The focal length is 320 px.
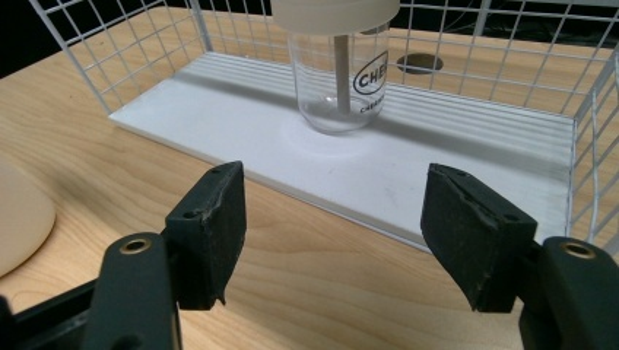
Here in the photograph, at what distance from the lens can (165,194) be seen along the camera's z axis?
0.257m

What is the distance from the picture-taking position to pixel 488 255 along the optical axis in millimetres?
72

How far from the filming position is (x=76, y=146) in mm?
322

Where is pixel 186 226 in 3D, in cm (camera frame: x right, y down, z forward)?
(-2.7, 1.1, 6.9)

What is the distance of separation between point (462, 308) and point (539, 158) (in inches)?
4.76

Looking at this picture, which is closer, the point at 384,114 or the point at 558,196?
the point at 558,196

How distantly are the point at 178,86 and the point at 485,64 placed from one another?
1.092 ft

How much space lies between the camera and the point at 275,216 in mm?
228

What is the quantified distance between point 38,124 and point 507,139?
18.78 inches

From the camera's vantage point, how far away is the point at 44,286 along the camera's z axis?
8.31 inches

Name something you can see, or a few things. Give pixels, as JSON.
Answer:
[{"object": "clear jar", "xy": [340, 69]}]

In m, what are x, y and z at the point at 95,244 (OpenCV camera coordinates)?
(-0.156, 0.051, 0.230)

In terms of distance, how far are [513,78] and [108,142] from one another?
411 mm

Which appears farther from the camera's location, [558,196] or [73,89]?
[73,89]

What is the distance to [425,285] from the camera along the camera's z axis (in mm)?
180

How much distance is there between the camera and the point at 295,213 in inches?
8.93

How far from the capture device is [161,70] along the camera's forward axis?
422 millimetres

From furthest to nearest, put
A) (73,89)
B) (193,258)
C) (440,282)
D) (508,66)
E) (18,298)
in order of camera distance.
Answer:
1. (73,89)
2. (508,66)
3. (18,298)
4. (440,282)
5. (193,258)
